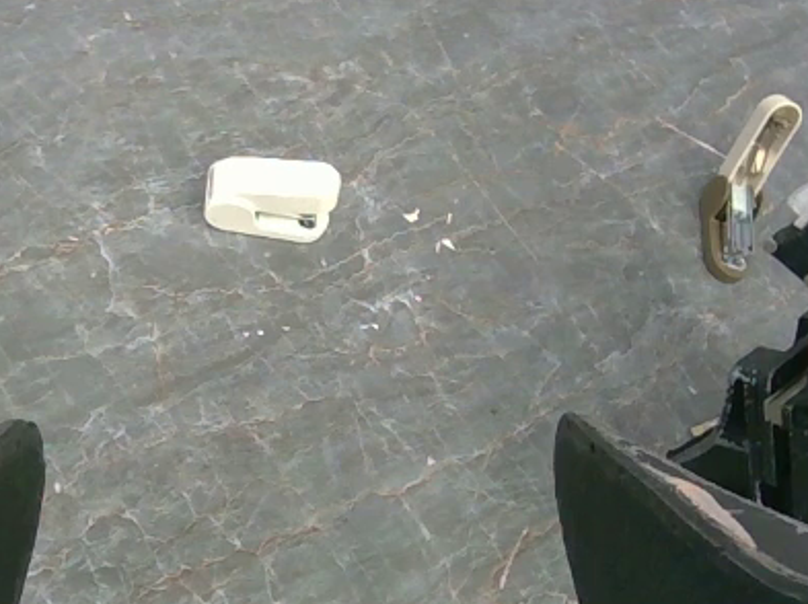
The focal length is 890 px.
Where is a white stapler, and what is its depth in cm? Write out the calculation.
Pixel: (270, 194)
Opposite edges: (206, 188), (337, 205)
Size in the image = sqrt((337 - 206)**2 + (205 - 188)**2) = 132 px
Real size ~ 6.6 cm
Depth = focal length * real size / size in the image = 890 * 6.6 / 132 = 44.5 cm
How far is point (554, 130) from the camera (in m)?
0.555
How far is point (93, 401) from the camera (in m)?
0.401
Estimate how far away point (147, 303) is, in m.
0.430
